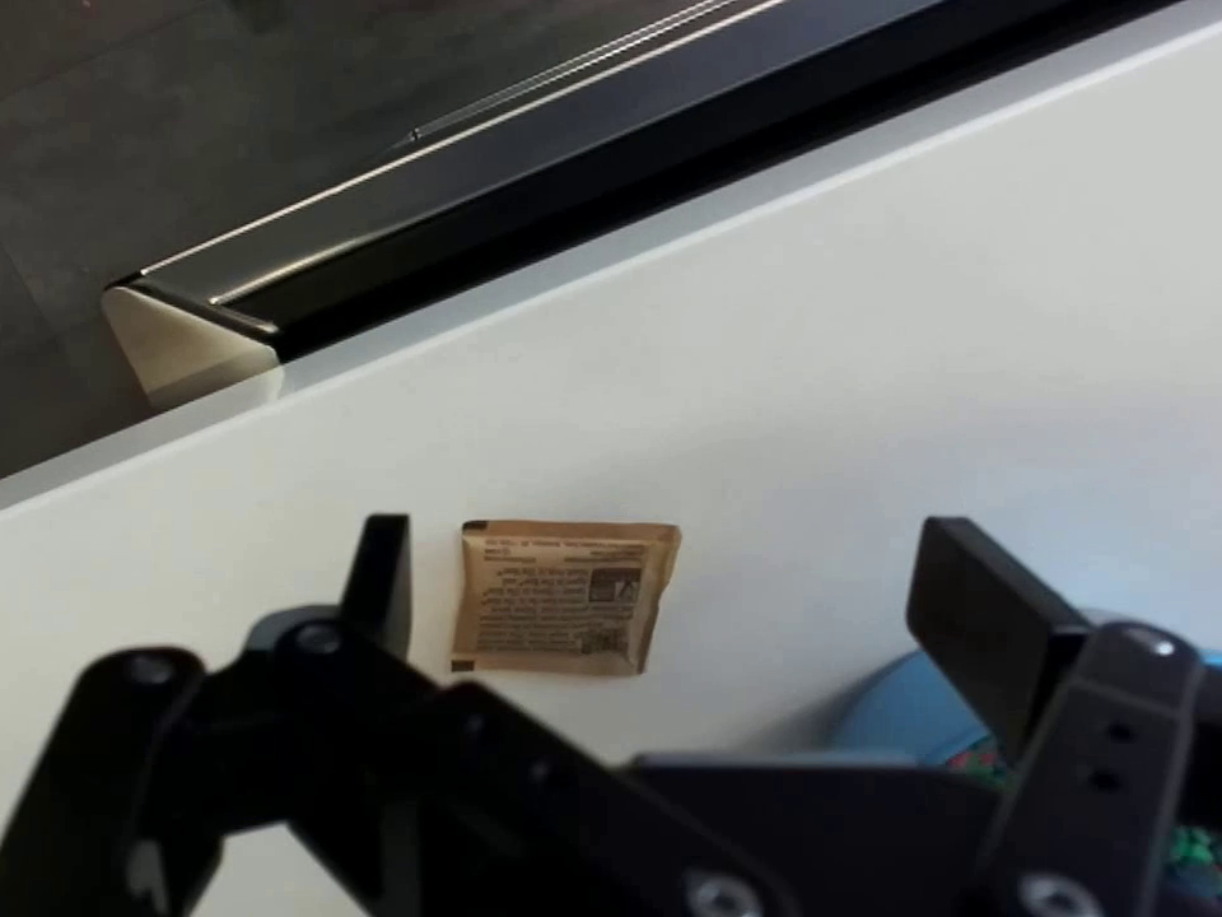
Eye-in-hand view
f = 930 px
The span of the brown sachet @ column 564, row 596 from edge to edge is 5.6 centimeters.
